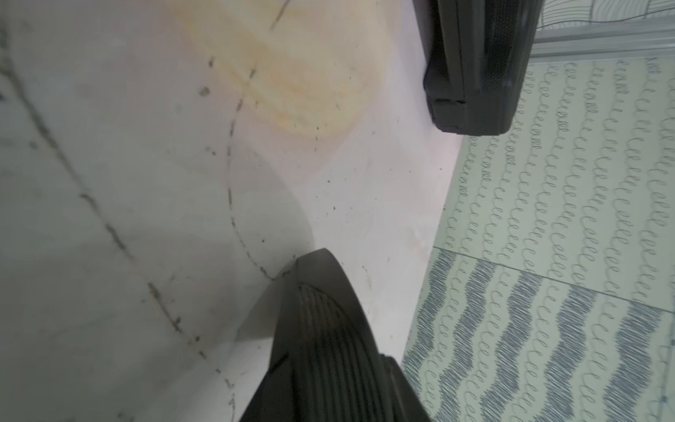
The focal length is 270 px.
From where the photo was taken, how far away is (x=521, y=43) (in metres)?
0.191

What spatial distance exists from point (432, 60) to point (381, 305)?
7.61 inches

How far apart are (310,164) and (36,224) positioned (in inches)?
3.46

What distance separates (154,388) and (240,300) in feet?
0.115

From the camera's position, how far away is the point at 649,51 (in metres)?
0.397

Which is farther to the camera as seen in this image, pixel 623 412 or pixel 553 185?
pixel 553 185

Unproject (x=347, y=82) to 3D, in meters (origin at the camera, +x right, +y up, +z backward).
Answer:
(0.004, 0.059, -0.135)

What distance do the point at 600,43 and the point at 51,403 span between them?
639 millimetres

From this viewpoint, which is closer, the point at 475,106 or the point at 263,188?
the point at 263,188

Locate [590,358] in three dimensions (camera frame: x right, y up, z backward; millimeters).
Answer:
(312, -170, -340)

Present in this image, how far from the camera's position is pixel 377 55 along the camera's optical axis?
154 mm

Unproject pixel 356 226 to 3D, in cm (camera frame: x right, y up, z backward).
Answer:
(1.2, -0.9, -17.4)

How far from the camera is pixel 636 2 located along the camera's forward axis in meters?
0.373

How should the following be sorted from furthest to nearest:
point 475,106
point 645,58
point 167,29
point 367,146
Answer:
point 645,58
point 475,106
point 367,146
point 167,29

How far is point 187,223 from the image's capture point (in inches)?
3.14

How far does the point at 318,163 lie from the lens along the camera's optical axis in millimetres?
128

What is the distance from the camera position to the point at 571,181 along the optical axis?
40.1 cm

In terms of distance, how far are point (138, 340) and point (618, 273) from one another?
19.59 inches

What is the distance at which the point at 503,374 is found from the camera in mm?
373

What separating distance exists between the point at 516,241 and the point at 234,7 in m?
0.455

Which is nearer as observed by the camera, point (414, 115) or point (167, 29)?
point (167, 29)

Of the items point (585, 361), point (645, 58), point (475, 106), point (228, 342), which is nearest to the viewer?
point (228, 342)

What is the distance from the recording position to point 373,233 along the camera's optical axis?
19.8 cm
